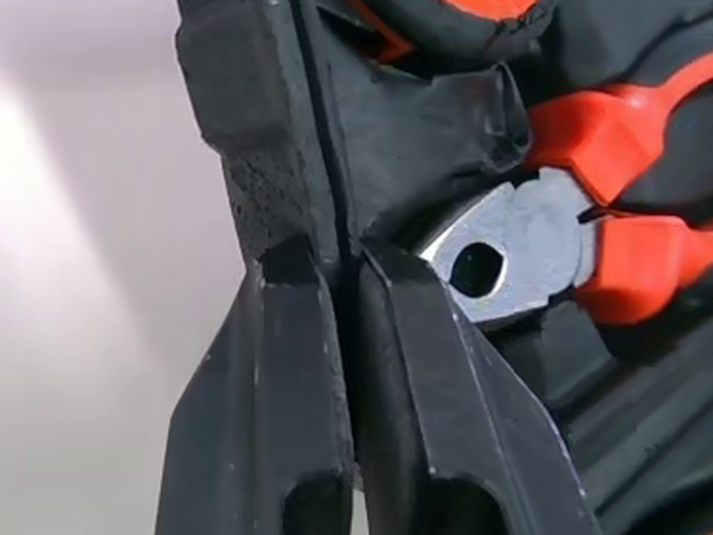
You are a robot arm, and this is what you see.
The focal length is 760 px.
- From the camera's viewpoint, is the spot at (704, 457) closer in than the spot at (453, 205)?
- Nope.
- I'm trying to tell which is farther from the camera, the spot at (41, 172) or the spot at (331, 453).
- The spot at (41, 172).
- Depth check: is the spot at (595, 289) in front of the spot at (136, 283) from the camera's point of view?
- Yep.
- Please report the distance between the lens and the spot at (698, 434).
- 5.7 inches.
